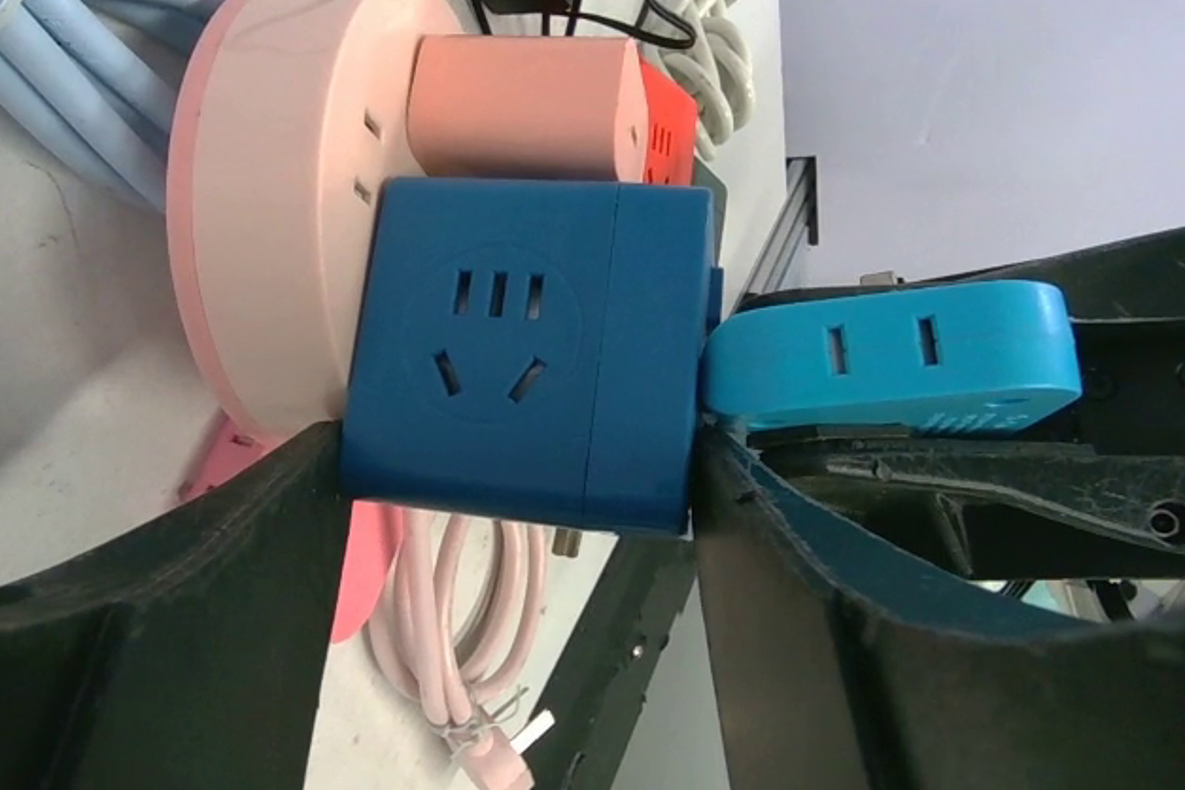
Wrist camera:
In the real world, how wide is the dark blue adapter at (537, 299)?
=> Roughly 5.6 cm.
